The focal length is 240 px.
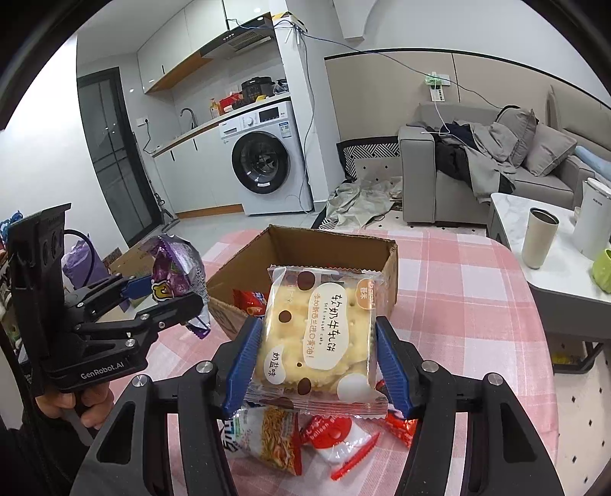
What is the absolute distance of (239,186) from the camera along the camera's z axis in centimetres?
180.0

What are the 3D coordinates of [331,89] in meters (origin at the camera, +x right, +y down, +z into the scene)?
(0.128, -1.478, 1.570)

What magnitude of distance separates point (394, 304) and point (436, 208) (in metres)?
1.116

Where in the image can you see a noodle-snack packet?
(270, 435)

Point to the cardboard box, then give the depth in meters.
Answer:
(336, 248), 0.300 meters

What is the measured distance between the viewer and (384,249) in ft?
0.861

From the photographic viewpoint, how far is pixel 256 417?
17.1 centimetres

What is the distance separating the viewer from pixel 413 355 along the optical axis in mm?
81

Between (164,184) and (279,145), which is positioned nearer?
(279,145)

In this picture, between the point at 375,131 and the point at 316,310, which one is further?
the point at 375,131

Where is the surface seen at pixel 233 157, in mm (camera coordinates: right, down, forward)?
(-638, -827, 1590)

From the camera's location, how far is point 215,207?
2.190m

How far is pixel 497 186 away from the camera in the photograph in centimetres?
87.0

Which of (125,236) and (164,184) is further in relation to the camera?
(164,184)

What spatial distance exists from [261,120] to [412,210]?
1.168 metres

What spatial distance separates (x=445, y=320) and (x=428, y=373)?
24.1 cm

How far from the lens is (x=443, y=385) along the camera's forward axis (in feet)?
0.202

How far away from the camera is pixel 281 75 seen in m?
1.590

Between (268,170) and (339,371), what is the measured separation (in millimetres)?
1820
